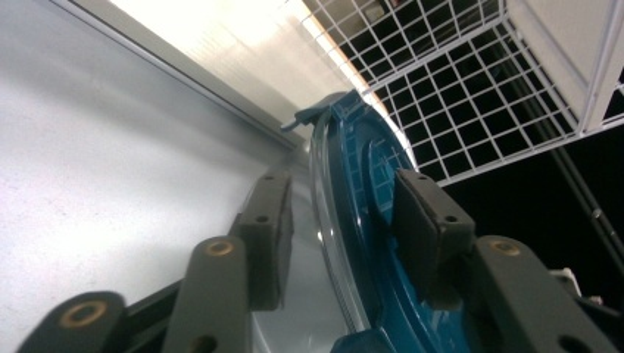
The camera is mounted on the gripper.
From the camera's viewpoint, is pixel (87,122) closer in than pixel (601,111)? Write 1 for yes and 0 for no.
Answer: 1
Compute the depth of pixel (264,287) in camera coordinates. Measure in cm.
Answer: 7.6 centimeters
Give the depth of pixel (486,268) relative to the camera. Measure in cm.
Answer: 6.4 centimeters
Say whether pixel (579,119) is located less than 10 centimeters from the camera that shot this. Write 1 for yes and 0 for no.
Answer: 0
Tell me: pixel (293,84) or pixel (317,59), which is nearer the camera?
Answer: pixel (293,84)
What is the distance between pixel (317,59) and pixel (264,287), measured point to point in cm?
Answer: 26.5 centimeters
